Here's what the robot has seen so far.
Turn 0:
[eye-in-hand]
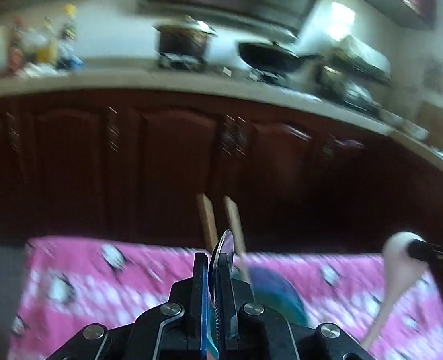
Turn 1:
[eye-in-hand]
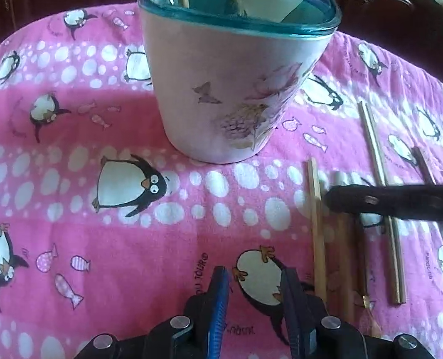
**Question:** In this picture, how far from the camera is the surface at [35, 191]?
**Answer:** Measured from the camera, the surface at [35, 191] is 155 mm away.

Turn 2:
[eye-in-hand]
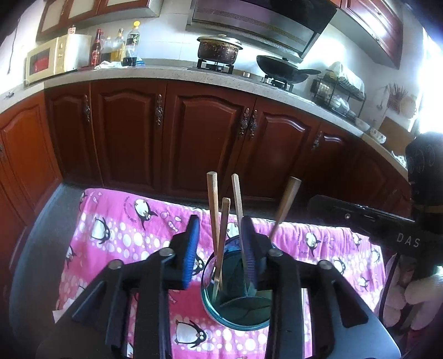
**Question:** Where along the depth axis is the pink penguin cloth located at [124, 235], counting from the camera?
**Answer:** The photo places the pink penguin cloth located at [124, 235] at a depth of 278 mm.

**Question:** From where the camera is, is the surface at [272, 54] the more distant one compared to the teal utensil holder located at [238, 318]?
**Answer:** yes

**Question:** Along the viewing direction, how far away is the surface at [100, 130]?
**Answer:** The z-distance from the camera to the surface at [100, 130] is 695 mm.

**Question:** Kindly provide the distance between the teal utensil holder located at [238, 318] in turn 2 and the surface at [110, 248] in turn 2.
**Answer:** Taking depth into account, the teal utensil holder located at [238, 318] in turn 2 and the surface at [110, 248] in turn 2 are 250 mm apart.

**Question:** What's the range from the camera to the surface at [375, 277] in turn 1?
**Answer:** The surface at [375, 277] in turn 1 has a depth from the camera of 150 mm.

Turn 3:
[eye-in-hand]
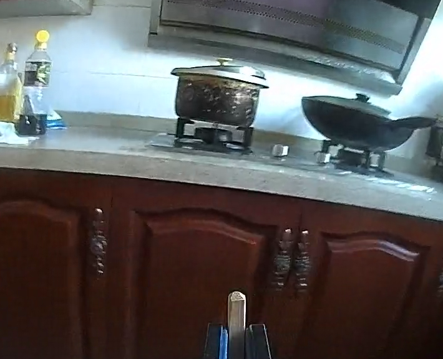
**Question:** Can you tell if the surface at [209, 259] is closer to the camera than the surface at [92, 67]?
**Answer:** yes

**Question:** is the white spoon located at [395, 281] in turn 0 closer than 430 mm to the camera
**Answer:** yes

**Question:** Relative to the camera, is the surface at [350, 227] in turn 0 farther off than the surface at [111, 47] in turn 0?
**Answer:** yes

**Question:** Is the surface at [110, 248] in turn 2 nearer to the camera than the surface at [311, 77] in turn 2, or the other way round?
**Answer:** In the comparison between the surface at [311, 77] in turn 2 and the surface at [110, 248] in turn 2, the closer to the camera is the surface at [110, 248] in turn 2.

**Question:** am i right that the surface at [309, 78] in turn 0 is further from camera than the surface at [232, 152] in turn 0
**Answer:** yes

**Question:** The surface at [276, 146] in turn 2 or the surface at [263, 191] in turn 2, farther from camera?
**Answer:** Measured from the camera, the farther of the surface at [276, 146] in turn 2 and the surface at [263, 191] in turn 2 is the surface at [263, 191] in turn 2.

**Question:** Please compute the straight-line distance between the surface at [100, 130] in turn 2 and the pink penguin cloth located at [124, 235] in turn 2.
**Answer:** The real-world distance between the surface at [100, 130] in turn 2 and the pink penguin cloth located at [124, 235] in turn 2 is approximately 700 mm.

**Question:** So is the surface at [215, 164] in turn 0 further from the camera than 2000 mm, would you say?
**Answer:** no

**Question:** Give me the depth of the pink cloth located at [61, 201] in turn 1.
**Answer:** The pink cloth located at [61, 201] in turn 1 appears at a camera distance of 154 mm.

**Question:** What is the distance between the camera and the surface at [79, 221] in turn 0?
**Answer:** The distance between the lens and the surface at [79, 221] in turn 0 is 893 mm.

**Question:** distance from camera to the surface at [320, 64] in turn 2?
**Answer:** The scene depth at the surface at [320, 64] in turn 2 is 975 mm.

